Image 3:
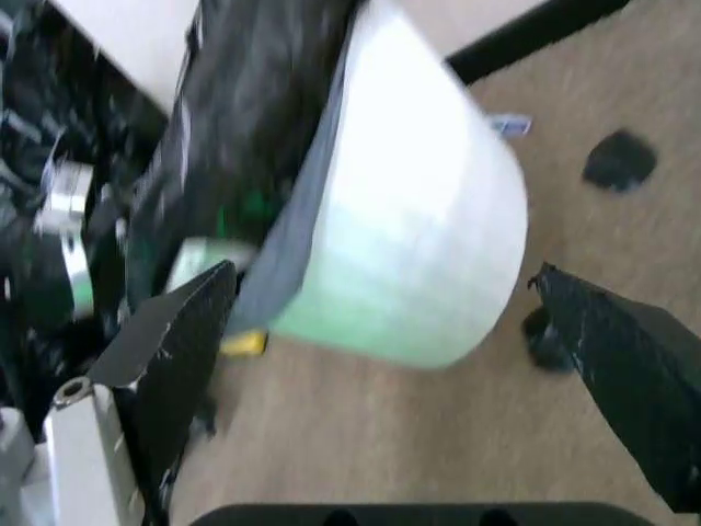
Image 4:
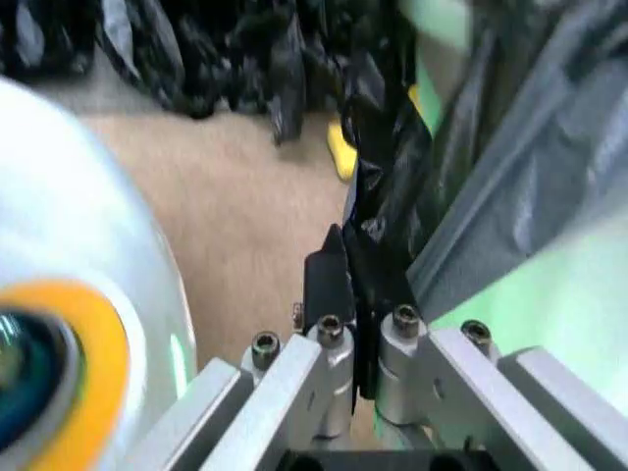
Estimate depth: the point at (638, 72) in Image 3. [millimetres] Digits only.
420
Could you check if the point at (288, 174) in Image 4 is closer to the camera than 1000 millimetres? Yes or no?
Yes
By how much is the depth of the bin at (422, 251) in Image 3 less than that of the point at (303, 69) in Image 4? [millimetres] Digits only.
338
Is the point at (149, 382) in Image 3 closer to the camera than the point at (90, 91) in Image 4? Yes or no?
Yes
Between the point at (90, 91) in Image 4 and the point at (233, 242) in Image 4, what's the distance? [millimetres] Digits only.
412
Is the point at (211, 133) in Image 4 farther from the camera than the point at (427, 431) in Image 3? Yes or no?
Yes
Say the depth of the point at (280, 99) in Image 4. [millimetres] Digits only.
609
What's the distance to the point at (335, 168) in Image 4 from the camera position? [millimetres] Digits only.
642
